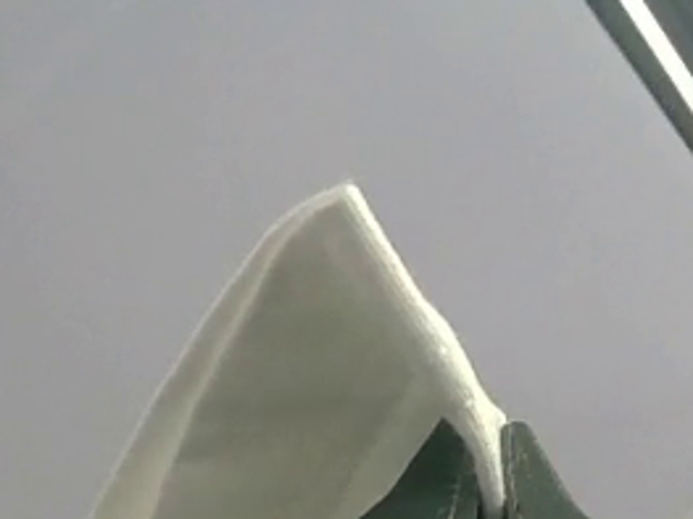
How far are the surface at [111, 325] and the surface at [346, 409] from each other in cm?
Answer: 74.3
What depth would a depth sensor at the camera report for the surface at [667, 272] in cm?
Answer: 107.1
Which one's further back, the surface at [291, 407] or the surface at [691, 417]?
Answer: surface at [691, 417]
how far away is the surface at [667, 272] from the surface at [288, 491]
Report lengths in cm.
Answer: 97.1
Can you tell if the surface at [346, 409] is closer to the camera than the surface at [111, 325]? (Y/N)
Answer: Y
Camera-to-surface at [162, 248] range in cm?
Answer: 87.2
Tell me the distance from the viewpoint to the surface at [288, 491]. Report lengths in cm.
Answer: 16.6
